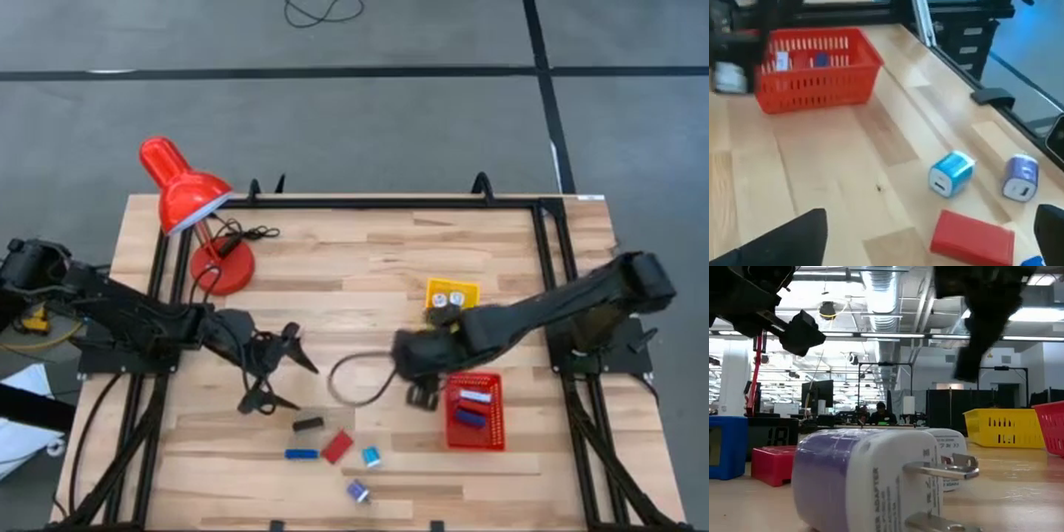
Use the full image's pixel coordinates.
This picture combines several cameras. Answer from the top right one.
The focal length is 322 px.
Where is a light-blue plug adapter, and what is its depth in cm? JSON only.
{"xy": [952, 172], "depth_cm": 28.6}
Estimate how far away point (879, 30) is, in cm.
59.0
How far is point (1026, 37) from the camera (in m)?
2.900
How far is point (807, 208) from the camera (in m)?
0.275
